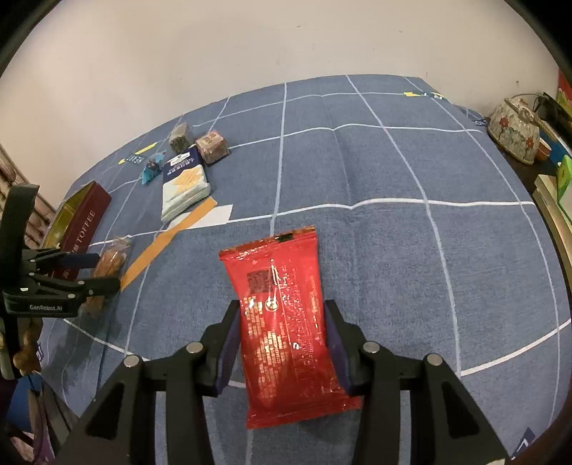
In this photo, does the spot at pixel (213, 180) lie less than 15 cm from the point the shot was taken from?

no

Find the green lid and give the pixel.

not found

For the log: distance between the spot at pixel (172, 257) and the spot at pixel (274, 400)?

14.6 cm

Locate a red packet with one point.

(286, 322)

